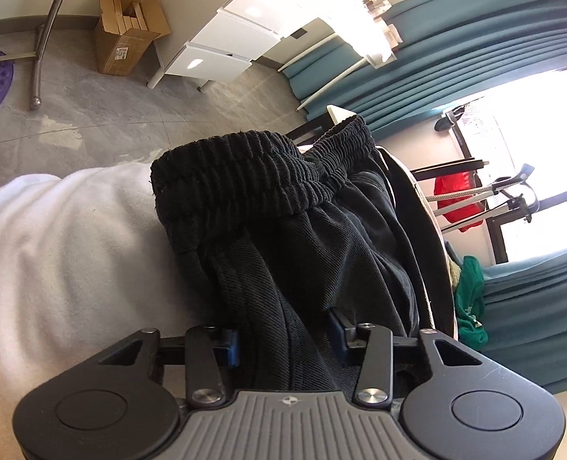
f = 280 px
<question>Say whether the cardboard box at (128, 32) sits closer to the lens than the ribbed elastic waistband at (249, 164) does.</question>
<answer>nope</answer>
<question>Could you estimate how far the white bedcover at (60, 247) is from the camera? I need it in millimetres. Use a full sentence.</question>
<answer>Along the camera's viewing axis, the white bedcover at (60, 247) is 111 mm out.</answer>
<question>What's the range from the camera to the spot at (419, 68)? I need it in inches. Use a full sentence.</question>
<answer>From the viewpoint of this photo, the spot at (419, 68) is 56.8 in away.</answer>
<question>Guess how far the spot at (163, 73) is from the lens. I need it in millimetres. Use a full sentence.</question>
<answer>Looking through the camera, the spot at (163, 73) is about 886 mm away.</answer>
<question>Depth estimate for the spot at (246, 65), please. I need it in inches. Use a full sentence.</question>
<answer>The z-distance from the camera to the spot at (246, 65) is 40.8 in.</answer>
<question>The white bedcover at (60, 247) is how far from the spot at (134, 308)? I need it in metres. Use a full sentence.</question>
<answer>The white bedcover at (60, 247) lies at a distance from the spot at (134, 308) of about 0.051 m.</answer>
